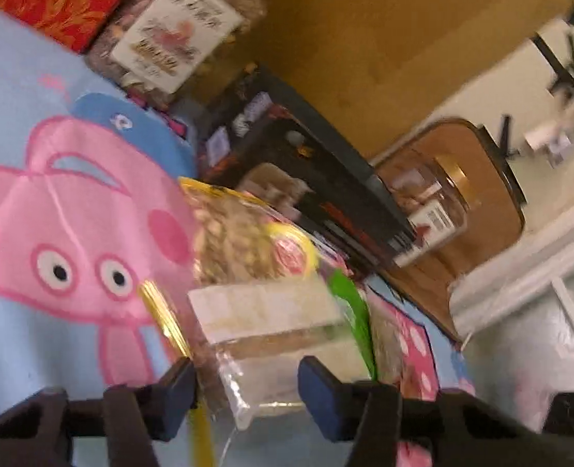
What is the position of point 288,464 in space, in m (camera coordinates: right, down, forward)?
(0.003, 0.117, 0.172)

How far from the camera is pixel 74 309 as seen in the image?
13.4cm

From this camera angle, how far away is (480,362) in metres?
0.67

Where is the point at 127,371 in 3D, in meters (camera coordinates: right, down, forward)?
(-0.063, 0.055, 0.138)

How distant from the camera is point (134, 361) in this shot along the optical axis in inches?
5.65

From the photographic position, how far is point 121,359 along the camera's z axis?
0.456ft

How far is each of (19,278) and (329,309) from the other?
0.14 meters

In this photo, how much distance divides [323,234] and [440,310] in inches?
17.30

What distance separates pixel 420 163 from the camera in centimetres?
52.1

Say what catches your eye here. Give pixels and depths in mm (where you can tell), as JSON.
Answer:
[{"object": "clear packet", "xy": [270, 335]}, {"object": "gold-lidded jar", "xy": [187, 29], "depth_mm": 254}, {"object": "nut bag", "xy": [239, 242], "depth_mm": 218}]

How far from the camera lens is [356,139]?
51.7cm

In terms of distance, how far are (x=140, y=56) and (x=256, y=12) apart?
0.321ft

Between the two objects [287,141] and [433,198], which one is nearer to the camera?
[287,141]

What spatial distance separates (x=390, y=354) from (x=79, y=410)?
0.899 ft

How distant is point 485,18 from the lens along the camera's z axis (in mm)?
394

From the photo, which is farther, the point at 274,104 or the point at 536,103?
the point at 536,103

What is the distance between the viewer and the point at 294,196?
0.955 ft

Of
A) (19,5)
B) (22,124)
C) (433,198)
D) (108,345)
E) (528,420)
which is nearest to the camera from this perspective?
(108,345)
